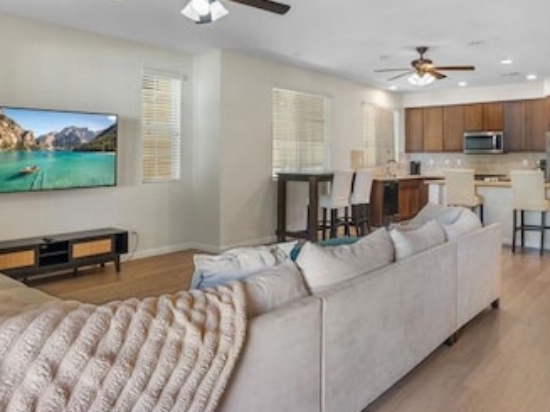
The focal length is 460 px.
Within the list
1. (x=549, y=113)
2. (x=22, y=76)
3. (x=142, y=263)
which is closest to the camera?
(x=22, y=76)

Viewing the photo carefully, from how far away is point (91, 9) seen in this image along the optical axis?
13.9 ft

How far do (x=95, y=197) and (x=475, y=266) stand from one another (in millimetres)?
4056

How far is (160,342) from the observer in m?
1.43

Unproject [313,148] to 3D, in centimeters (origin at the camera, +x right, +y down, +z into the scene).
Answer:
(66, -97, 757)

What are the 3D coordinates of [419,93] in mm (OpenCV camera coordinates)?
(3046, -2374, 9260)

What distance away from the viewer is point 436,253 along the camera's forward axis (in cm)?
280

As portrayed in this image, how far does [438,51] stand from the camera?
560 centimetres

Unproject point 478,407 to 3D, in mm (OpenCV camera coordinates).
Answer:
(1046, 1013, 2425)

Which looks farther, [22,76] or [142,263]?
[142,263]

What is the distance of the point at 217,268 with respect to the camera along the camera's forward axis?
2058 millimetres

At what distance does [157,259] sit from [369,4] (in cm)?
380

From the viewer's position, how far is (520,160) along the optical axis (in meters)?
8.22

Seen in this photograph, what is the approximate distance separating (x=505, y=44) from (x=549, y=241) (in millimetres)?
2668

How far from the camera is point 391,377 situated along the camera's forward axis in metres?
2.45

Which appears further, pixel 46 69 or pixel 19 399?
pixel 46 69

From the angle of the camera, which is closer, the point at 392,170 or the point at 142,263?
the point at 142,263

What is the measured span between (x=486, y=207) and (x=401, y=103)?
12.5 ft

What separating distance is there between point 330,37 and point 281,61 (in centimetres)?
148

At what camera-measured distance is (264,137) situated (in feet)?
21.3

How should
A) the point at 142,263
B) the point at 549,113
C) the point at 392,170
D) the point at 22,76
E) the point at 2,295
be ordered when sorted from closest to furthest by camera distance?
the point at 2,295
the point at 22,76
the point at 142,263
the point at 549,113
the point at 392,170

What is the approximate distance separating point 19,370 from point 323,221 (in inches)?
230

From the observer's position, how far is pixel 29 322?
4.27ft
